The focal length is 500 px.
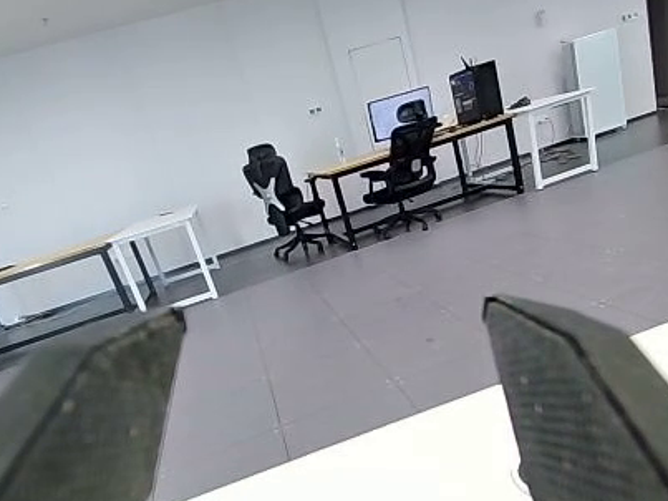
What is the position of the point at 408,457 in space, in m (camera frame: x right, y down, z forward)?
(0.067, 0.185, 0.437)

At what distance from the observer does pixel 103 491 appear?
0.218ft

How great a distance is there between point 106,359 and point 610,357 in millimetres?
69

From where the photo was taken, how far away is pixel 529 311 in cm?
8.4

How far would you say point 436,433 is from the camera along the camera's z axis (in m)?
0.460

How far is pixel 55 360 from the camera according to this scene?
66mm

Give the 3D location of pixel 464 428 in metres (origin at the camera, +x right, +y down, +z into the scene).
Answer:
(0.122, 0.166, 0.459)

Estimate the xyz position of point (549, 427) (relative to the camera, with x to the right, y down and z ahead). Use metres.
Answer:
(0.033, 0.027, 0.076)

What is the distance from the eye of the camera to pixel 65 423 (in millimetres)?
59

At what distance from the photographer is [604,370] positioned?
0.215 ft

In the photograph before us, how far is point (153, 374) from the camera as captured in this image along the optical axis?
0.271 feet

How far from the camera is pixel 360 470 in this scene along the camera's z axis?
43.5 cm

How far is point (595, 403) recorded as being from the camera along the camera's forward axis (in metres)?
0.064
